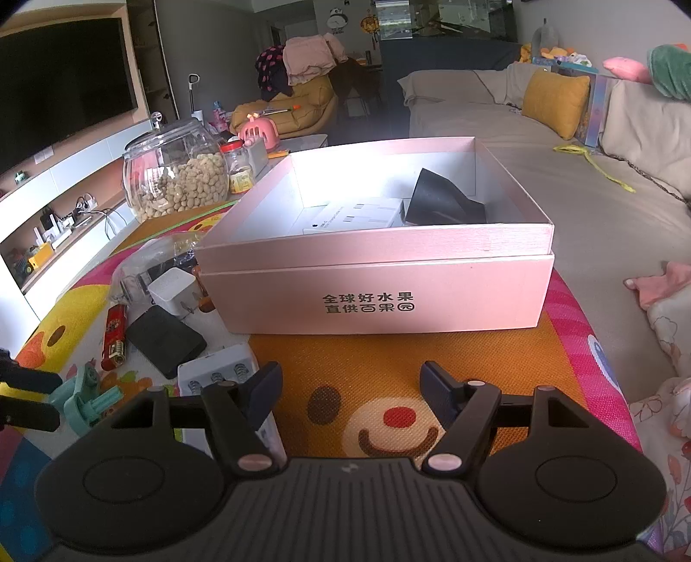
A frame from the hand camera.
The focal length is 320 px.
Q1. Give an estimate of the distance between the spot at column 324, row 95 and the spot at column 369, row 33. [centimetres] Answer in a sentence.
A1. The actual distance between the spot at column 324, row 95 and the spot at column 369, row 33 is close to 372.6 cm.

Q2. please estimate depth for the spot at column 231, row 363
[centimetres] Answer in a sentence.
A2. The camera is separated from the spot at column 231, row 363 by 16.8 cm.

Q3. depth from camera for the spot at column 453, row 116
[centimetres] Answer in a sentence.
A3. The spot at column 453, row 116 appears at a camera distance of 119.6 cm.

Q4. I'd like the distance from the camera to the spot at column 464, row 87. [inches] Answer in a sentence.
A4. The depth of the spot at column 464, row 87 is 61.4 in.

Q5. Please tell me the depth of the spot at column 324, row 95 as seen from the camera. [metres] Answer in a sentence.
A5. The depth of the spot at column 324, row 95 is 1.837 m.

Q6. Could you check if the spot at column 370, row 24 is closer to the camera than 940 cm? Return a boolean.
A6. true

